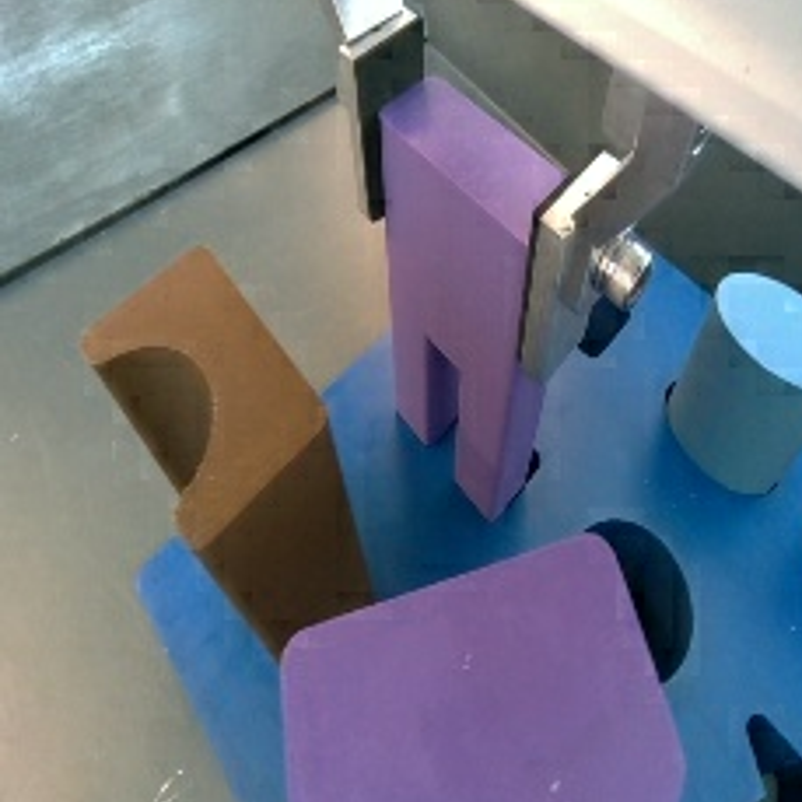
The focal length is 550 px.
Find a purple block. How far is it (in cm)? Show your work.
Pixel: (520, 688)
Edge pixels: (285, 675), (656, 675)
Size in the image = 656 − 285 = 371 px
True size ≈ 5.3 cm
Depth = focal length × true size / size in the image = 550 × 5.3 / 371 = 7.9 cm
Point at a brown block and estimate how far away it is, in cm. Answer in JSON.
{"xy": [243, 439], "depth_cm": 9.7}
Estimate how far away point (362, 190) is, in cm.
15.1
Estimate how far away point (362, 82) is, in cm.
13.0
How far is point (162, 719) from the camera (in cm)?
21.5
